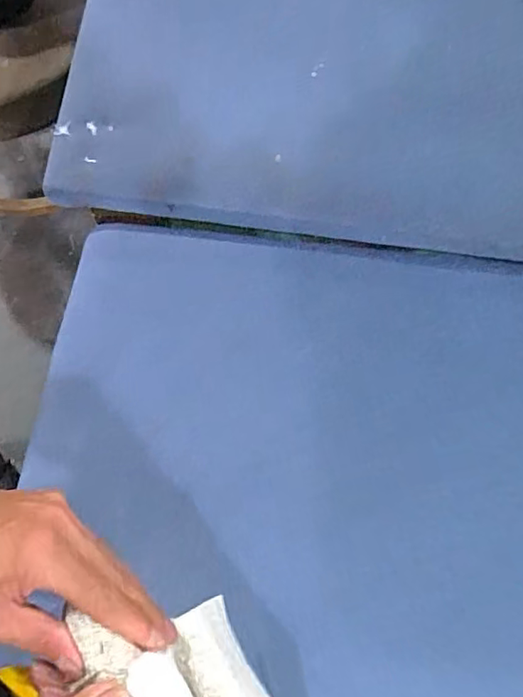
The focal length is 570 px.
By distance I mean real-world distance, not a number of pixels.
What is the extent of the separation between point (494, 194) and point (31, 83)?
634mm

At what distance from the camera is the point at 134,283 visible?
0.56 m

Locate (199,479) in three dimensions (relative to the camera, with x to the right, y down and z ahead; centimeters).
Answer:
(-6.0, 11.9, 53.6)

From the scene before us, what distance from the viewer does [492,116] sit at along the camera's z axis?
1.935 feet

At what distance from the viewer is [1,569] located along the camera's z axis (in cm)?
30.2

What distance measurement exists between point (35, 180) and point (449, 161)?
107.5 cm

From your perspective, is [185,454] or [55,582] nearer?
[55,582]

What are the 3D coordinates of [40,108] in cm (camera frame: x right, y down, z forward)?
(-33.0, -35.8, 77.8)

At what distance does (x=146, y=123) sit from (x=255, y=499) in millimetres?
382

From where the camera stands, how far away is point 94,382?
20.93 inches

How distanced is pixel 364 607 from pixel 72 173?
0.48 m

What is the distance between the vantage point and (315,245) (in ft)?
1.90

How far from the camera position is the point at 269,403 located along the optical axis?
0.56m

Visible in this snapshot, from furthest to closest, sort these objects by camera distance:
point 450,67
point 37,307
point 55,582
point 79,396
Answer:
point 37,307 → point 450,67 → point 79,396 → point 55,582

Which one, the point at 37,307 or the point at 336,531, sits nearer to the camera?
the point at 336,531

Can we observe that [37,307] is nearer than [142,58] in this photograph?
No

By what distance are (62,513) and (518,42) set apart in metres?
0.63

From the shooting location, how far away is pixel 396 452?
548 mm

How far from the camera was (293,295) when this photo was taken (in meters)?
0.57

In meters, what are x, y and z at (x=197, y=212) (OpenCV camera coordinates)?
(-0.066, -0.137, 0.552)

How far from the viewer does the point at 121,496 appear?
519 mm

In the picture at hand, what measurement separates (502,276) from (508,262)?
0.62 inches

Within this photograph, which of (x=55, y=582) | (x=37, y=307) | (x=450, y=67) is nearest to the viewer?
(x=55, y=582)
